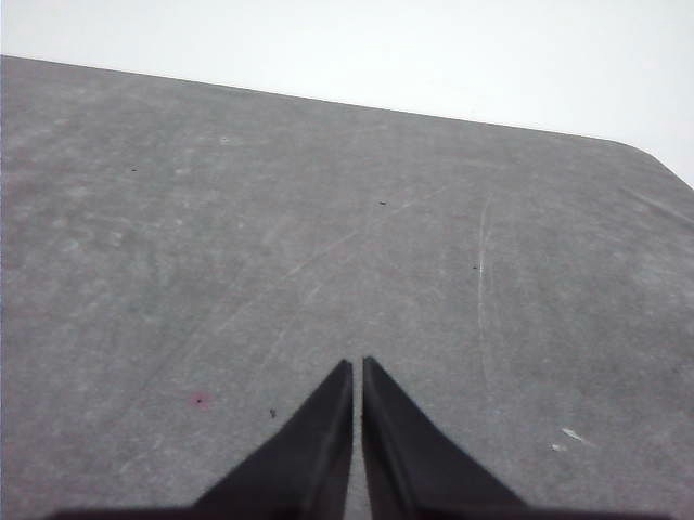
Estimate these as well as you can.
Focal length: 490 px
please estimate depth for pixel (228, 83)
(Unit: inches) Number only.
27

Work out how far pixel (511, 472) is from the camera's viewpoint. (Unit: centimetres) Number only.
23

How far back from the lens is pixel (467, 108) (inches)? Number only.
27

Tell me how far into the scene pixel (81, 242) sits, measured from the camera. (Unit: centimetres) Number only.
34

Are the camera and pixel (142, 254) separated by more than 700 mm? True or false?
false

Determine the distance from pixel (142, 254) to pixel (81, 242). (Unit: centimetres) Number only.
4

